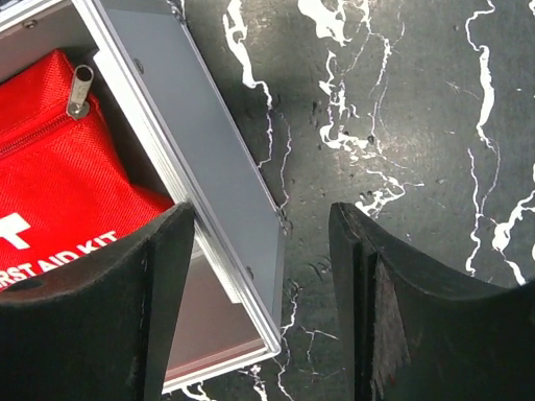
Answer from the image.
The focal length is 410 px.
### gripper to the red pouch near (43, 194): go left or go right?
Left

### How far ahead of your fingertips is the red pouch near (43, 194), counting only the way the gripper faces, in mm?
Roughly 49 mm

